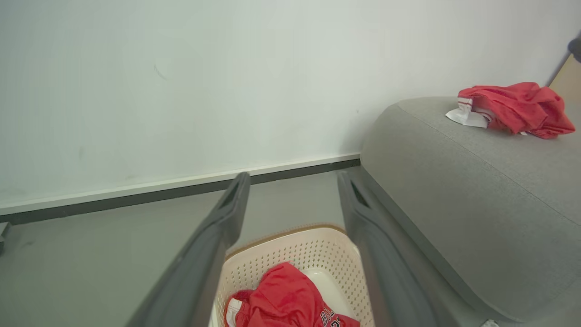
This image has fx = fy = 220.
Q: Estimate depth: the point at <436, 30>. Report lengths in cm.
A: About 66 centimeters.
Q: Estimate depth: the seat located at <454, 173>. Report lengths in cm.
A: About 47 centimeters.
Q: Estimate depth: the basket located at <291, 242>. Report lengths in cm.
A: About 47 centimeters.
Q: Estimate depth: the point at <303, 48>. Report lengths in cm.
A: About 55 centimeters.
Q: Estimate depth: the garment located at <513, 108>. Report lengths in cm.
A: About 44 centimeters.
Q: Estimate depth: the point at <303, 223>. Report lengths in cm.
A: About 66 centimeters.
